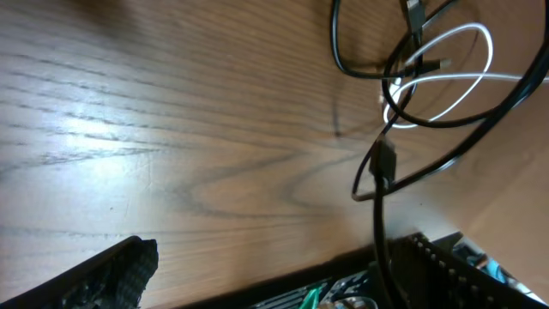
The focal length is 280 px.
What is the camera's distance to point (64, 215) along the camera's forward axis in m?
0.158

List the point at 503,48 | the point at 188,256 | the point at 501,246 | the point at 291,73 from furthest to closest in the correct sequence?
the point at 501,246 → the point at 503,48 → the point at 188,256 → the point at 291,73

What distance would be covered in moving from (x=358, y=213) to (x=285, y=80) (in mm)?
245

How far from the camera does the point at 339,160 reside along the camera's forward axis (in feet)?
0.870

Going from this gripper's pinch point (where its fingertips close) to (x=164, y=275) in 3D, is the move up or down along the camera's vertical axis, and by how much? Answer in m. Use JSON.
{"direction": "down", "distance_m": 0.071}

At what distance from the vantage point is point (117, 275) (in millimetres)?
81

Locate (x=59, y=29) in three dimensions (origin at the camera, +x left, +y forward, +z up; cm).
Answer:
(8.5, 10.8, 4.9)

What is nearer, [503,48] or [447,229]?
[503,48]

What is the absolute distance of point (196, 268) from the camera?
25.7 cm

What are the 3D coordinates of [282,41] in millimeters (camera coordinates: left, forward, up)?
(-3, 160, 65)

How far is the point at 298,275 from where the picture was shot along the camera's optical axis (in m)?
0.382

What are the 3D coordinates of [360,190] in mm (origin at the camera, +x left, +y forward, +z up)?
(-99, 327, -42)

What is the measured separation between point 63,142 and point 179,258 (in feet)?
0.458

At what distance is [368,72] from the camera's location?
211 mm

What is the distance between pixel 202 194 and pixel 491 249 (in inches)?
35.61

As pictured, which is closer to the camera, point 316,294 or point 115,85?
point 115,85

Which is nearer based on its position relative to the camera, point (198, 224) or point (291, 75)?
point (291, 75)

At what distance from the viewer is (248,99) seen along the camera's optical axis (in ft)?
0.565

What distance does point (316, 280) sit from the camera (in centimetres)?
38.8

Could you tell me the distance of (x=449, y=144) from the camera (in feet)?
1.235

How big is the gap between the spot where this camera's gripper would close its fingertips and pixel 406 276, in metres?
0.048

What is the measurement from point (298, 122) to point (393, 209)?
28.7cm

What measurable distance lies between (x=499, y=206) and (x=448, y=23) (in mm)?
760

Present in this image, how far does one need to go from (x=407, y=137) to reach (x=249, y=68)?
21.7 centimetres

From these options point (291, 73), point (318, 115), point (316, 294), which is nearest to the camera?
point (291, 73)

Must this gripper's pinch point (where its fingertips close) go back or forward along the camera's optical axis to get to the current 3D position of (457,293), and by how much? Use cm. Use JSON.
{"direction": "back", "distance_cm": 2.3}

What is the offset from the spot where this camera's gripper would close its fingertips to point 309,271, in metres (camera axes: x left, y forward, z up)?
(-0.047, 0.299, -0.132)
